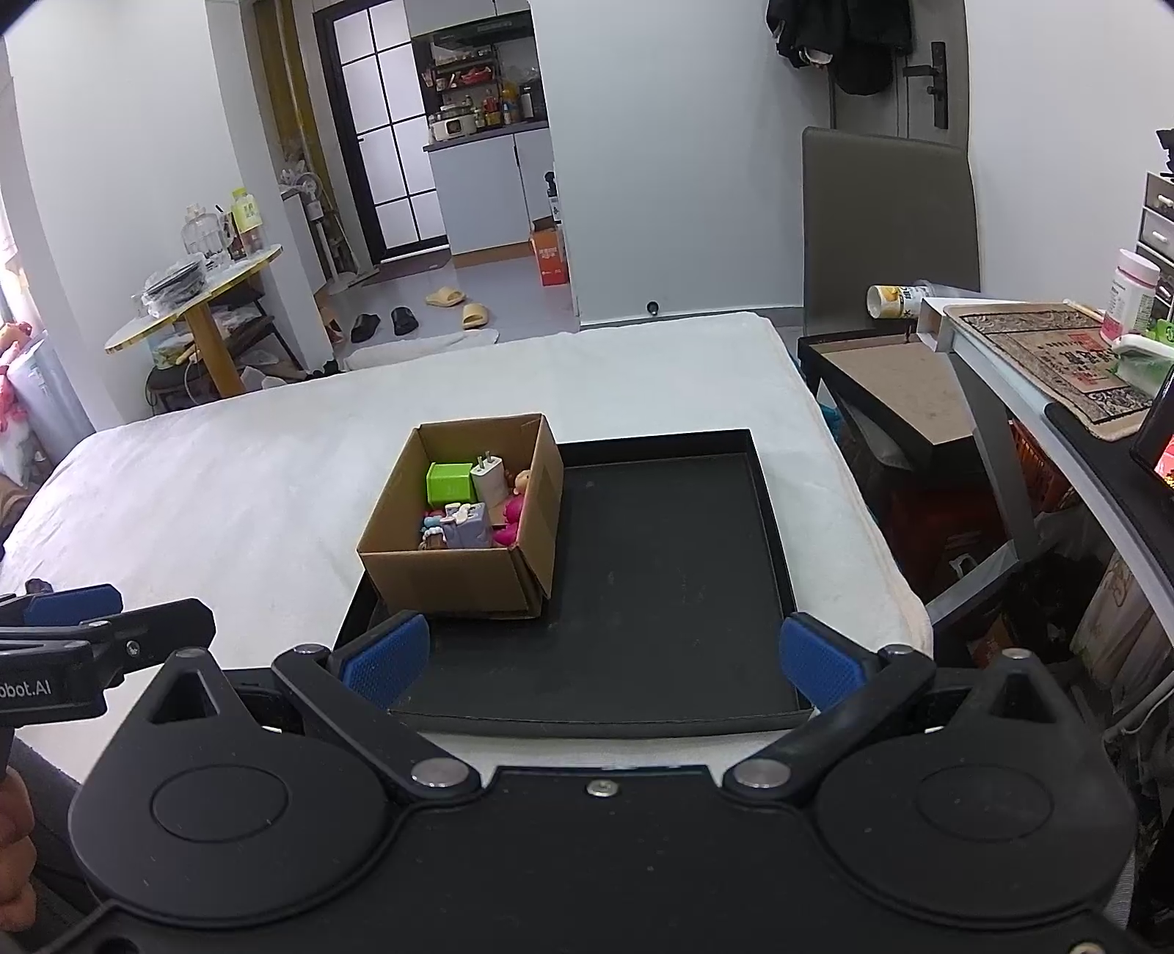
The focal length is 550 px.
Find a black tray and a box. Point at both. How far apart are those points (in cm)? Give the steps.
Black tray: at (654, 637), depth ≈ 46.5 cm
Box: at (499, 584), depth ≈ 45.1 cm
Offset in the image plane ≈ 14.1 cm
Depth offset = 46.5 − 45.1 = 1.4 cm
Distance = √(offset in the image plane² + depth offset²) = √(14.1² + 1.4²) = 14.2 cm
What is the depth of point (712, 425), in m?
0.690
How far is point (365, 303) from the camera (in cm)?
265.1
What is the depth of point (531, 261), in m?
2.697
